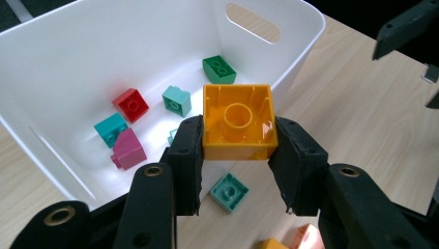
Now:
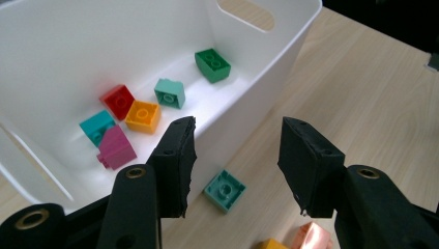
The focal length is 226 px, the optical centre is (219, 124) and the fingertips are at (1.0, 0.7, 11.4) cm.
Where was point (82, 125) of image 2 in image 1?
[96, 126]
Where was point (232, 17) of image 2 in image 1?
[240, 27]
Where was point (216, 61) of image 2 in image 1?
[223, 68]
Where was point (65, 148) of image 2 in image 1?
[80, 148]
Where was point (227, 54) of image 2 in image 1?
[233, 62]
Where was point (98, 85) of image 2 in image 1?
[111, 89]
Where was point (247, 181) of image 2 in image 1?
[250, 184]
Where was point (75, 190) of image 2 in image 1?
[93, 188]
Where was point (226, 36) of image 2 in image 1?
[233, 45]
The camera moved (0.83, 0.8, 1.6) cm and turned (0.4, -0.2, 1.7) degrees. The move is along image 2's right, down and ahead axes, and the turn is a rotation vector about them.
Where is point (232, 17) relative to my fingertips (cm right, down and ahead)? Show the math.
In image 1: (240, 27)
Lens distortion: small, but the parallax is too slight for a reliable depth
Estimated depth ≈ 28.0 cm
Right of the camera = (x - centre x) · depth / focal length = (232 - 219) · 28.0 / 226 = 1.6 cm
Down from the camera = (y - centre y) · depth / focal length = (17 - 124) · 28.0 / 226 = -13.3 cm
Offset = (right, down, depth) - fingertips = (1.6, -13.3, 28.0) - (1.0, 0.7, 11.4) = (0.6, -14.0, 16.6) cm
Is that point where the fingertips would close? no
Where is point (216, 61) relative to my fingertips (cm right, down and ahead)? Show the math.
In image 1: (223, 68)
Lens distortion: small
Without the rotation = (223, 68) rotated by (-0.4, 0.2, -1.7) degrees = (222, 70)
Parallax in y = 70 - 61 = 9 px, too small to triangulate
Estimated depth ≈ 31.9 cm
Right of the camera = (x - centre x) · depth / focal length = (216 - 219) · 31.9 / 226 = -0.4 cm
Down from the camera = (y - centre y) · depth / focal length = (61 - 124) · 31.9 / 226 = -8.9 cm
Offset = (right, down, depth) - fingertips = (-0.4, -8.9, 31.9) - (1.0, 0.7, 11.4) = (-1.4, -9.6, 20.5) cm
Is that point where the fingertips would close? no
